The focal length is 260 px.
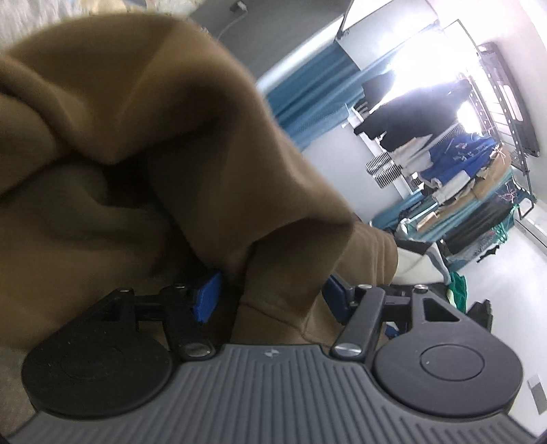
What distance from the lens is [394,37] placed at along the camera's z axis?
1778mm

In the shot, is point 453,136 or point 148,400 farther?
point 453,136

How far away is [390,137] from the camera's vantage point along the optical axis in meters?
1.505

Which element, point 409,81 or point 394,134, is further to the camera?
point 409,81

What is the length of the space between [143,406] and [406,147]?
2.071 metres

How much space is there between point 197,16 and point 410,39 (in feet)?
6.404

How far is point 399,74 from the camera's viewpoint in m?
1.779

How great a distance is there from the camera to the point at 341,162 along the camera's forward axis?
2.451 metres

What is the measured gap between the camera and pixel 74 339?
2.13 inches

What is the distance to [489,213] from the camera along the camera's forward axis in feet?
5.316

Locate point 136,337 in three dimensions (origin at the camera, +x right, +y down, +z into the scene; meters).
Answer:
(-0.040, 0.034, 0.062)

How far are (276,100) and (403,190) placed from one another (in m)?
1.561

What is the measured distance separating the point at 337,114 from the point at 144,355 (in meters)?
1.826

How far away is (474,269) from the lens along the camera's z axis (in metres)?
2.064

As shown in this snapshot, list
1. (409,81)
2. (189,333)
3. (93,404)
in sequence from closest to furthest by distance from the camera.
(93,404) < (189,333) < (409,81)

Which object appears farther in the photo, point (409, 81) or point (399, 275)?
point (409, 81)

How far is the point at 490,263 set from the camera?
6.411 feet

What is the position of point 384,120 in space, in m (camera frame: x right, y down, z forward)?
(0.700, -0.623, 1.449)

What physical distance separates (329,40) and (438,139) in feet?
3.964

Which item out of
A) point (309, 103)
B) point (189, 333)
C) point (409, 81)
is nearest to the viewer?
point (189, 333)

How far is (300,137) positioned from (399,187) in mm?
1352

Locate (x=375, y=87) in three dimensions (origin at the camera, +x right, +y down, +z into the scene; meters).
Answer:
(0.835, -1.074, 1.804)

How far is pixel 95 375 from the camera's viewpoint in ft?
0.143
